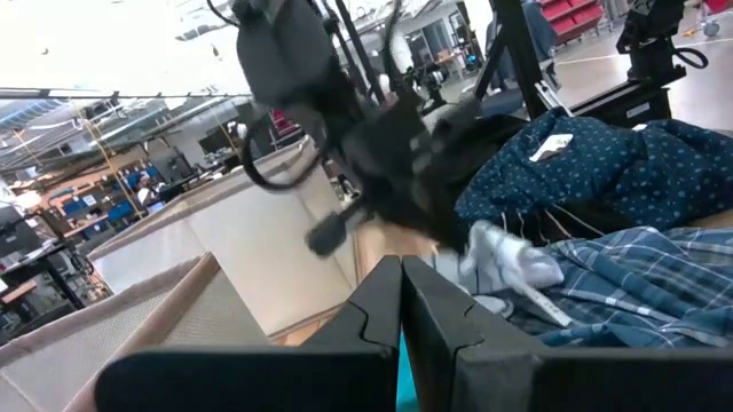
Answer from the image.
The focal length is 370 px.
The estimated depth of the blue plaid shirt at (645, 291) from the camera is 23.6 centimetres.
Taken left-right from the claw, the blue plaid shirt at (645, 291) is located 16.7 centimetres right.
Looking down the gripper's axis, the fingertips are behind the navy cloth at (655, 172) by 24.5 centimetres.
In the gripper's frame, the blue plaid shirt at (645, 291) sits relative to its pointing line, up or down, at 7.5 centimetres down.
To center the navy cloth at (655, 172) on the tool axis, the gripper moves 26.2 centimetres right and 3.1 centimetres down.
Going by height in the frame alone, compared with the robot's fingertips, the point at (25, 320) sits lower.
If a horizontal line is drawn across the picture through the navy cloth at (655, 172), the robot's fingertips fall below it.
